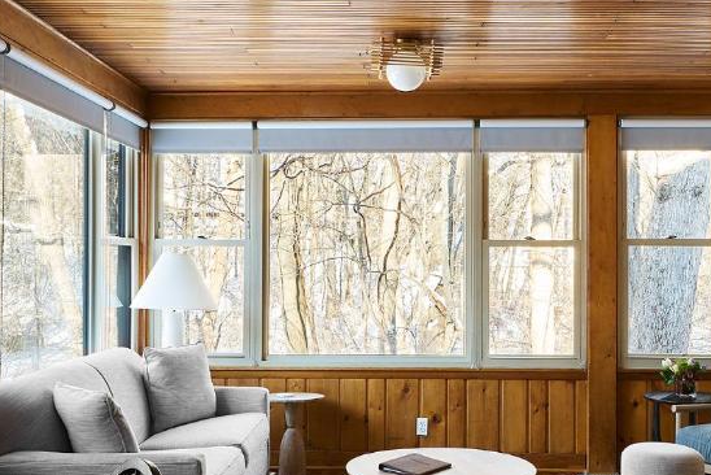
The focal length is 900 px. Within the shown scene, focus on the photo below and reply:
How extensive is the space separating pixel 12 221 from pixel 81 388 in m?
0.93

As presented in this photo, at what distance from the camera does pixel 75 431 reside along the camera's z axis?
3554 mm

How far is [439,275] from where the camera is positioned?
5.84 metres

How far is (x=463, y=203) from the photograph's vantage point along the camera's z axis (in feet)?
19.2

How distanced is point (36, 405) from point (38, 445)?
0.52ft

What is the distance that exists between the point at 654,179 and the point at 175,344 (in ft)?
10.4

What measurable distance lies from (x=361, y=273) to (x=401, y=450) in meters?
1.65

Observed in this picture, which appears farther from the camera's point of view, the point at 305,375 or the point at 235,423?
the point at 305,375

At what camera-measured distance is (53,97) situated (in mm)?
4491

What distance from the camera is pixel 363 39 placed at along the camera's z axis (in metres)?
4.47

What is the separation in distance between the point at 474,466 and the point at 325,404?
178 centimetres

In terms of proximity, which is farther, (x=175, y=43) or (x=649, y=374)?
(x=649, y=374)

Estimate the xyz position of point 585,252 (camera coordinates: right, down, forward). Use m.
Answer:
(1.47, 0.10, 5.69)

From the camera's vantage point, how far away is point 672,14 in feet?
13.1

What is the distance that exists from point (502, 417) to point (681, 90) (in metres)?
2.35

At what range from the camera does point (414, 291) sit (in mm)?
5850

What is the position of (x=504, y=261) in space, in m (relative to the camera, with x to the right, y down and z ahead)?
(0.97, 0.16, 5.81)

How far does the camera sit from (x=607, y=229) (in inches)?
221

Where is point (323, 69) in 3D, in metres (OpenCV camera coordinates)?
(-0.18, -0.95, 5.20)

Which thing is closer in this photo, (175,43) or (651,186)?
(175,43)

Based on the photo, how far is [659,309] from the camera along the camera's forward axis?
568cm
